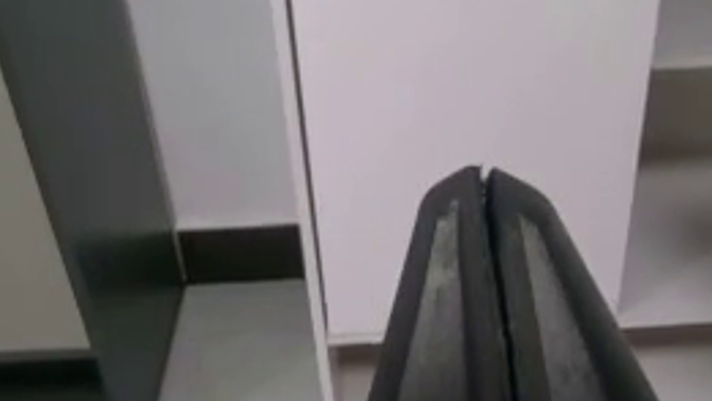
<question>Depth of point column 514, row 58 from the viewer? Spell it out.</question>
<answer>Twenty-seven inches</answer>
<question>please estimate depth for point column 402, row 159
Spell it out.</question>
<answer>Twenty-nine inches</answer>
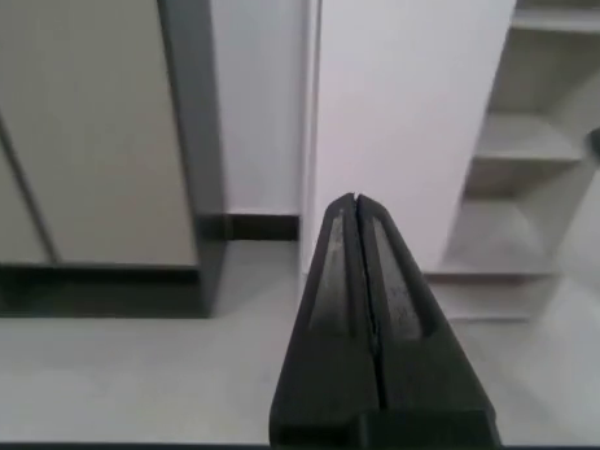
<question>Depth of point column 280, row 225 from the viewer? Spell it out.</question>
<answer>Forty-five inches</answer>
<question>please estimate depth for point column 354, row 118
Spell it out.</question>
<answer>Twenty-six inches</answer>
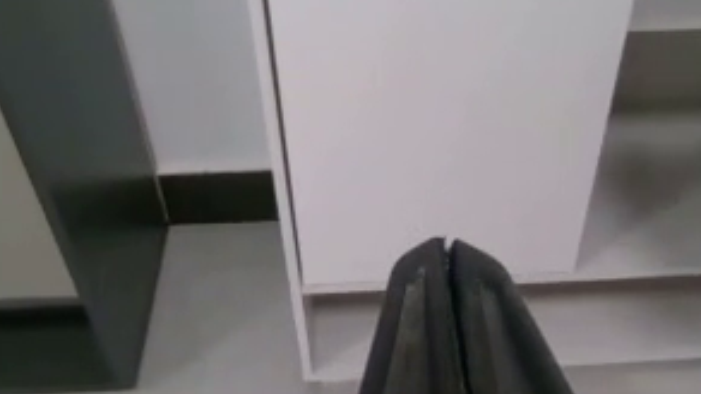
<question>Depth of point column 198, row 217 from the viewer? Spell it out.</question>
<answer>Forty-two inches</answer>
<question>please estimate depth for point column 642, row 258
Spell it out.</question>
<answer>Thirty-two inches</answer>
